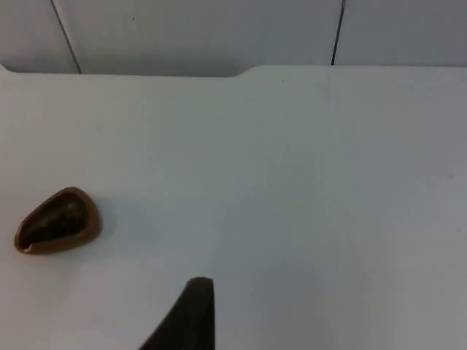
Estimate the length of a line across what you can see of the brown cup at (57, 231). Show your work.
True size ≈ 6.3 cm
Edge pixels: (43, 203), (67, 249)
Size in pixels = sqrt((67 - 43)^2 + (249 - 203)^2) = 52 px
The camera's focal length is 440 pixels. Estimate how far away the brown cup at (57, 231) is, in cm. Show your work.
Depth = focal length * true size / size in pixels = 440 * 6.3 / 52 = 53.3 cm
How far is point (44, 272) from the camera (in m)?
0.50
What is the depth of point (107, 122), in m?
0.63
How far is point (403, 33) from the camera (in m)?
0.62
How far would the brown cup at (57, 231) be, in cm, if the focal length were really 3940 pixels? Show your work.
Depth = focal length * true size / size in pixels = 3940 * 6.3 / 52 = 477.3 cm
